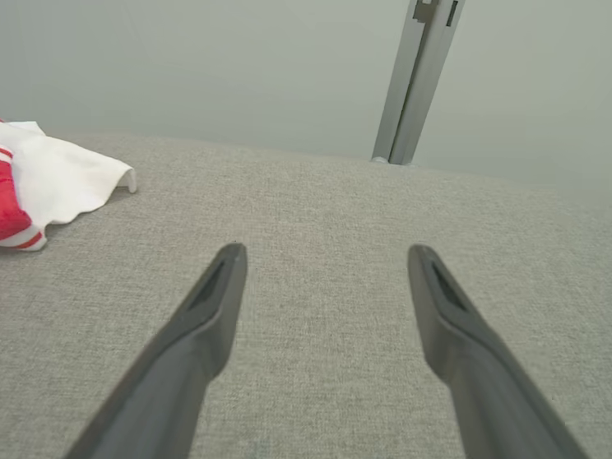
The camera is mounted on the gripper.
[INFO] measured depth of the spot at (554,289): 10.2 inches
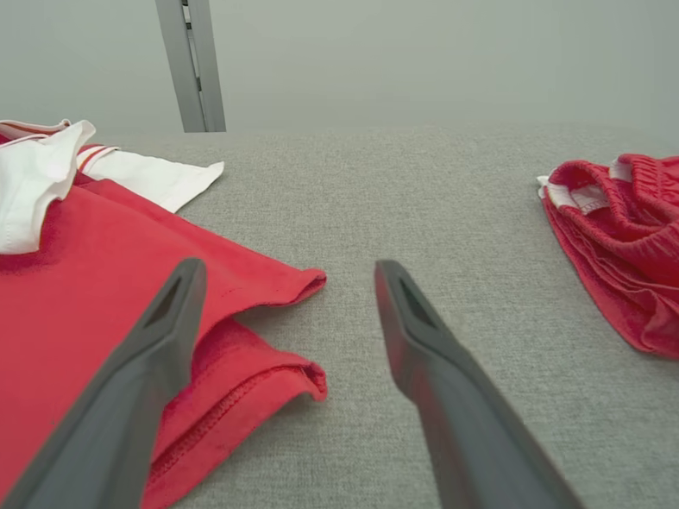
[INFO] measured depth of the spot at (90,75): 24.8 inches
